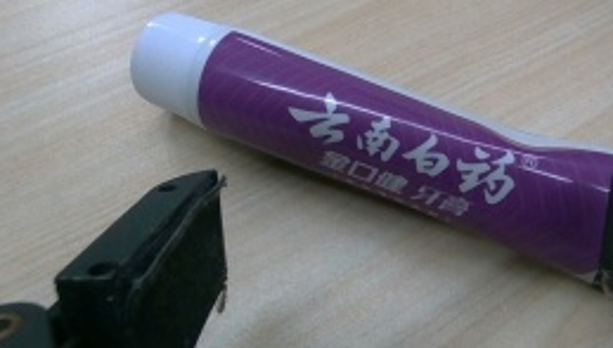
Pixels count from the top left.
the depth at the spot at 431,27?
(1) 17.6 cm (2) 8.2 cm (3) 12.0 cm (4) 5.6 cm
(1)
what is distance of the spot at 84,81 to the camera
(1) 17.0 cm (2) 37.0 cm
(1)
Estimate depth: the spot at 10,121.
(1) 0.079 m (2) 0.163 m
(2)
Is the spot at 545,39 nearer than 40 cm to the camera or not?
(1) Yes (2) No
(1)
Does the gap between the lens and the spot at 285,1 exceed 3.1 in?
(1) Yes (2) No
(1)
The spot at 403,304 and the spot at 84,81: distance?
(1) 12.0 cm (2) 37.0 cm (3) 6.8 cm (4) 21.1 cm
(1)
